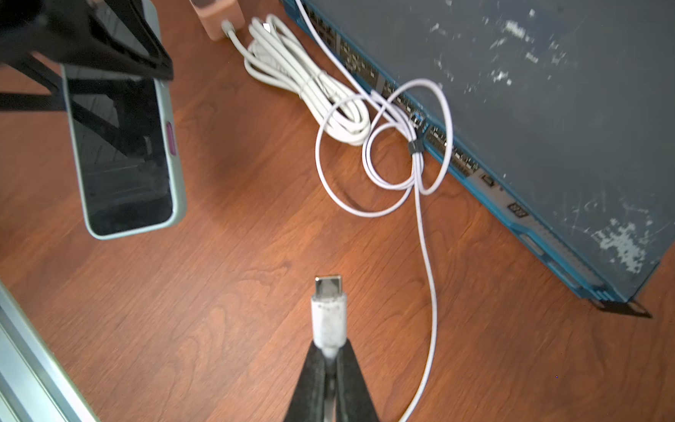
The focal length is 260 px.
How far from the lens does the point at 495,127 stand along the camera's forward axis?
246 millimetres

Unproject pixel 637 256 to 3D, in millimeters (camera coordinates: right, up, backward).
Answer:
(249, -35, -219)

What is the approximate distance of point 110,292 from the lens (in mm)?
248

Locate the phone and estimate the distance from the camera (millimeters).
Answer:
[125,163], 165 millimeters

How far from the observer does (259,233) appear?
0.858 feet

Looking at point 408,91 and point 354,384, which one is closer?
point 354,384

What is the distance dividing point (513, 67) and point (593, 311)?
0.235m

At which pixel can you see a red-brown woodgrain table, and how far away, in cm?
(216, 321), 24.4 cm

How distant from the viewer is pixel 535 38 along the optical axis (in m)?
0.269

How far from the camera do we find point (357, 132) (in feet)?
0.885

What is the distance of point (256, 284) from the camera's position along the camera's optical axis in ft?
0.826

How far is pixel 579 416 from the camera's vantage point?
0.762 feet

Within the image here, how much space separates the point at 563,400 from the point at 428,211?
0.194 m

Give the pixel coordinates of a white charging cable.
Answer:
[328, 317]

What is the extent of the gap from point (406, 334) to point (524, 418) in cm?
11.9

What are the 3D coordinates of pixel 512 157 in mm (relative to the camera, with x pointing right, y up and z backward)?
(161, 46, -239)

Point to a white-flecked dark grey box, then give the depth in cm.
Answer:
[553, 123], 24.7 cm

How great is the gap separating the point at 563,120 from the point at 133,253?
0.440m

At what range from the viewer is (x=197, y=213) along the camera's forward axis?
265 mm

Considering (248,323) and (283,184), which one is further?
(283,184)

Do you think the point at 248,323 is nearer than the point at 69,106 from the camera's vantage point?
No
